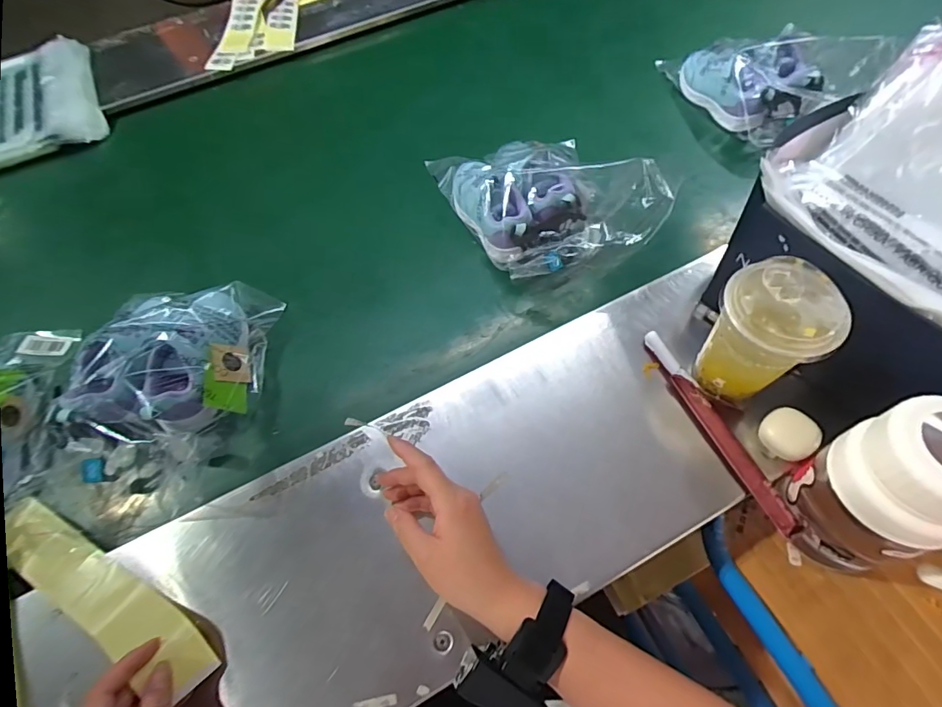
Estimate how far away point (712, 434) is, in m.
0.45
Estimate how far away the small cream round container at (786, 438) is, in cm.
45.0
